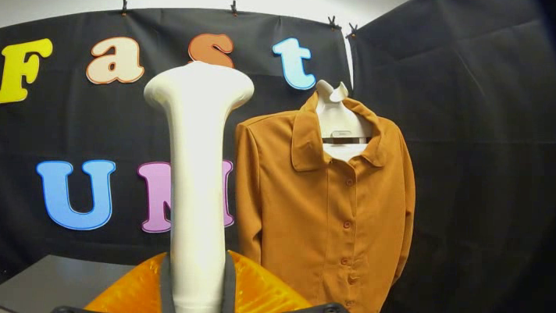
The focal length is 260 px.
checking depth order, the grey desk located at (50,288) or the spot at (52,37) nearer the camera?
grey desk located at (50,288)
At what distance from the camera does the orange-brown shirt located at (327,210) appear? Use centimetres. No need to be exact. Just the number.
49
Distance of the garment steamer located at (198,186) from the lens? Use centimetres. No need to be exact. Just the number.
13
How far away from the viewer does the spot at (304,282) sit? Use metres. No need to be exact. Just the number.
0.46
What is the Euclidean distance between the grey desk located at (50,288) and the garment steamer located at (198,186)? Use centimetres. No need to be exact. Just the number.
55
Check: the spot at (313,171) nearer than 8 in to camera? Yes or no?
no
